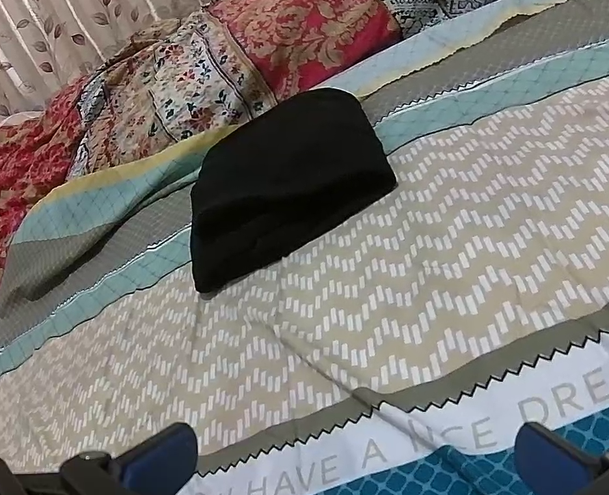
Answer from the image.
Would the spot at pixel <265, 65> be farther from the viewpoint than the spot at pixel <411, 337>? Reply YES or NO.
YES
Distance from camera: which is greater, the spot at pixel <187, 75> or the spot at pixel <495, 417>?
the spot at pixel <187, 75>
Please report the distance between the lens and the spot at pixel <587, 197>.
approximately 29.3 cm
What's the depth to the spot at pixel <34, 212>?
approximately 86.6 cm
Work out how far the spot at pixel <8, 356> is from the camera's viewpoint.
approximately 70.9 cm
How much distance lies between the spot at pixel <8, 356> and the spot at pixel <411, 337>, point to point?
approximately 72.2 cm
